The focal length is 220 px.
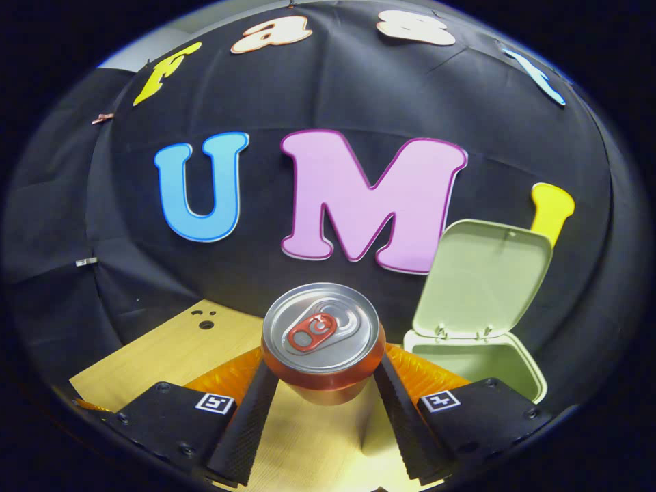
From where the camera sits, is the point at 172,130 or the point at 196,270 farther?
the point at 196,270

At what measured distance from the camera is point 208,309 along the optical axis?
73.4 cm

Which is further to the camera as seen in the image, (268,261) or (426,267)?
(268,261)

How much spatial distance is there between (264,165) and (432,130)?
337 millimetres

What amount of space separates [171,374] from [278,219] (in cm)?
54.8

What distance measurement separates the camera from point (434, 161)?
33.6cm

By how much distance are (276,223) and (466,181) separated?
0.400m

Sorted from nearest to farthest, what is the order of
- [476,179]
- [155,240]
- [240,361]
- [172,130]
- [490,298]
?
[240,361]
[490,298]
[476,179]
[172,130]
[155,240]

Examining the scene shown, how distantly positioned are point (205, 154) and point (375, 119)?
0.379 m

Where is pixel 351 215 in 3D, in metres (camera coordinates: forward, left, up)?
(0.416, -0.045, 0.066)

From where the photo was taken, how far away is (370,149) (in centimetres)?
35.7

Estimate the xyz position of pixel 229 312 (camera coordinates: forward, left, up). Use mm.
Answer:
(736, 371, -284)

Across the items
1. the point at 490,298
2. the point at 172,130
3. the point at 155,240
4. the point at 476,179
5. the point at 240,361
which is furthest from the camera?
the point at 155,240

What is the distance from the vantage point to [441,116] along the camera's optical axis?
0.297 meters

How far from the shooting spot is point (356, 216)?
415 millimetres

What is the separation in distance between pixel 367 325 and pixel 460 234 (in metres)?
0.193

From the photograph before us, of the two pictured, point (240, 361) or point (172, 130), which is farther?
point (172, 130)

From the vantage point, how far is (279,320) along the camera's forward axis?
9.7 centimetres

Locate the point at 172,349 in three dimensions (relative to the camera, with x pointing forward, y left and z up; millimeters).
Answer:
(466, 470, -351)

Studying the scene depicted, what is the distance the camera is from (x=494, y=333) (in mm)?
246

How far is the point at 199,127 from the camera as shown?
1.255 ft

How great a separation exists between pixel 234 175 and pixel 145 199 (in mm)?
366

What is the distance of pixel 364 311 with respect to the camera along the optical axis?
9.8cm
